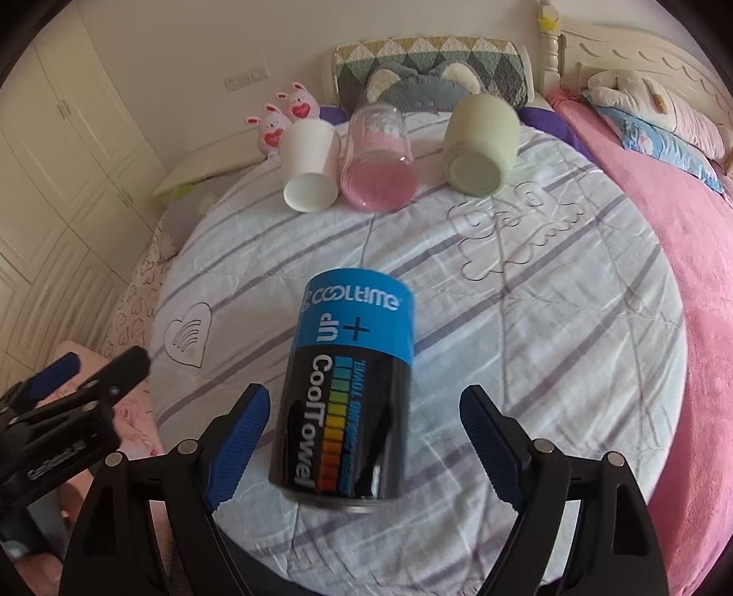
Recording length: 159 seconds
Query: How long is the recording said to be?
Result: 159 seconds
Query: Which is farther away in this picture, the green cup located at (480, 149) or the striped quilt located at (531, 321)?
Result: The green cup.
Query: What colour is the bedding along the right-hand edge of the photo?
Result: Pink
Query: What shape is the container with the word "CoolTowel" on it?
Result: A cylinder
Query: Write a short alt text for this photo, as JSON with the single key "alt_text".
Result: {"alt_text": "A gripper's view of a printed canister and three cups on a quilted surface in a bedroom"}
